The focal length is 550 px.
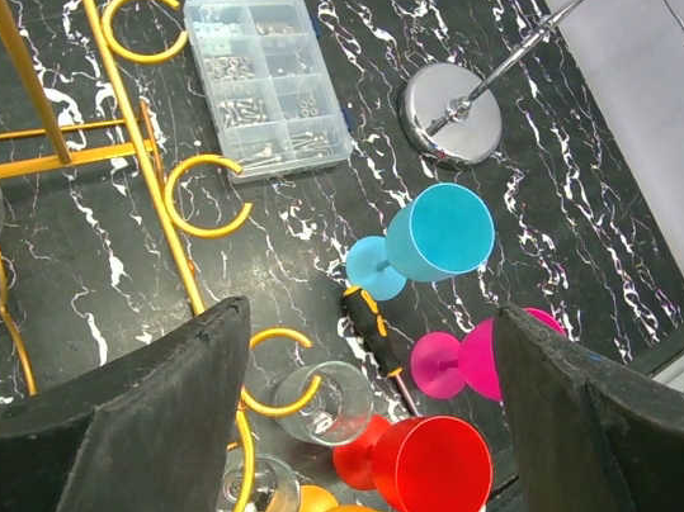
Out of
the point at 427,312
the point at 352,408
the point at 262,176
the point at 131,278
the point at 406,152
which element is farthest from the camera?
the point at 406,152

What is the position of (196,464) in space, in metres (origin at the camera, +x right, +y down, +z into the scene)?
(-0.028, 0.041, 0.110)

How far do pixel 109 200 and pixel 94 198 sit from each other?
0.044ft

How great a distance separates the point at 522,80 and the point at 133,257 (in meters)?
0.58

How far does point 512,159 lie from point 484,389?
363 mm

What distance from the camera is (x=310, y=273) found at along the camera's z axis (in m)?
0.59

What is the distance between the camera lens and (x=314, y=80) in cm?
60.5

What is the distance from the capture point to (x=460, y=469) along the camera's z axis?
0.45 m

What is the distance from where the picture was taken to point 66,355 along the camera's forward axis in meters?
0.50

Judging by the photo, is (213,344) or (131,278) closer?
(213,344)

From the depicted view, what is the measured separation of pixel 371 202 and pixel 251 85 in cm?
18.3

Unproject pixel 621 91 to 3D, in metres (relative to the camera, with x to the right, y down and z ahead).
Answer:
(0.430, -0.253, 0.808)

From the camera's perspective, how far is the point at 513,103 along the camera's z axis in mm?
755

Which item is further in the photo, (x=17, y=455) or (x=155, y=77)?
(x=155, y=77)

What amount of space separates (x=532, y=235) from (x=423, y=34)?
307 millimetres

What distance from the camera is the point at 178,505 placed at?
0.329 feet

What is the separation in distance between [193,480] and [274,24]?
585 mm

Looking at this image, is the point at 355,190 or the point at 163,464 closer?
the point at 163,464

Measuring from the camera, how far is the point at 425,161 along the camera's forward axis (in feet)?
2.23

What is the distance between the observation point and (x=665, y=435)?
0.06 m

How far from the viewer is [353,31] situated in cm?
68.9

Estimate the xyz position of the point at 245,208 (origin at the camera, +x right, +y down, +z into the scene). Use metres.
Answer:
(-0.090, -0.045, 0.525)

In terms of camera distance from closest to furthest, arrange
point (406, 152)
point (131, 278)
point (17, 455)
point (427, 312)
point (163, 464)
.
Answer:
1. point (17, 455)
2. point (163, 464)
3. point (131, 278)
4. point (427, 312)
5. point (406, 152)
